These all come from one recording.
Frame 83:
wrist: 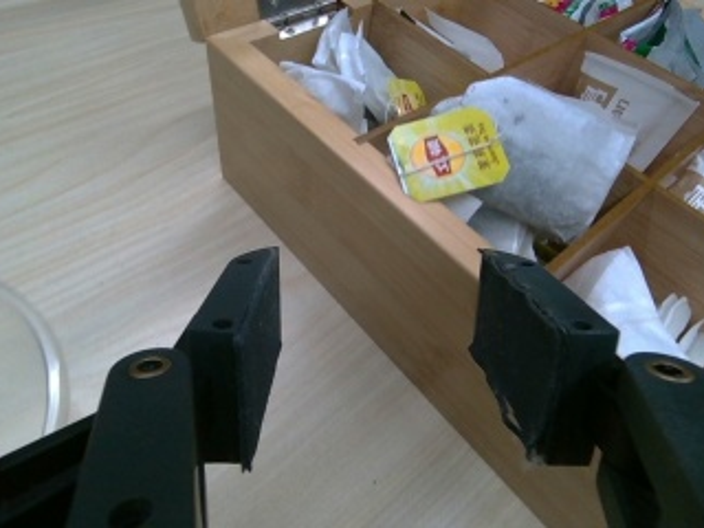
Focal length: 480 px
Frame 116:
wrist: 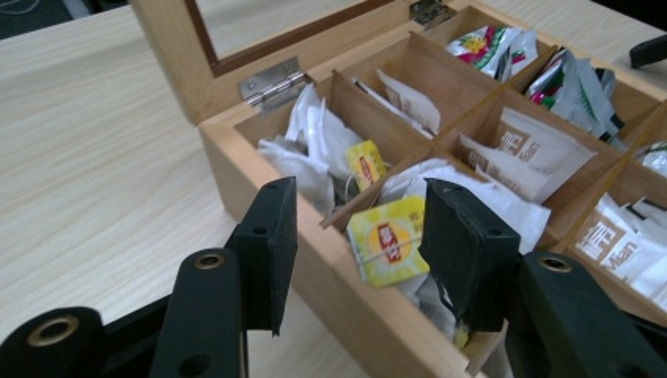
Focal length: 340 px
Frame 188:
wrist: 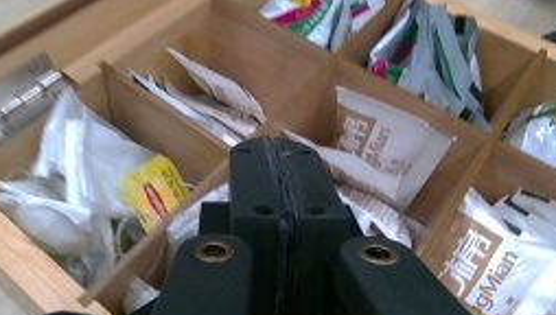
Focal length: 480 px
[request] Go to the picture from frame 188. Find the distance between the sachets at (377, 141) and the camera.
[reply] Looks like 8.2 inches.
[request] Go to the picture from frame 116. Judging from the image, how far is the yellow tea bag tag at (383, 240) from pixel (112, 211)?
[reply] Looks like 7.2 inches.
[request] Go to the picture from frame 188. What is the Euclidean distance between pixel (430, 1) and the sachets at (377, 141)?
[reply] That's roughly 3.5 inches.
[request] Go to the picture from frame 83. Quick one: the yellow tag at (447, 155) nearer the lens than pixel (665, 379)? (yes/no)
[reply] No.
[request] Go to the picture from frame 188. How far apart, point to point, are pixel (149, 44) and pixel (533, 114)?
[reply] Around 6.9 inches, point to point.
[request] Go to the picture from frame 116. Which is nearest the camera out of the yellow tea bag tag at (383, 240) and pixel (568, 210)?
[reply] Going with the yellow tea bag tag at (383, 240).
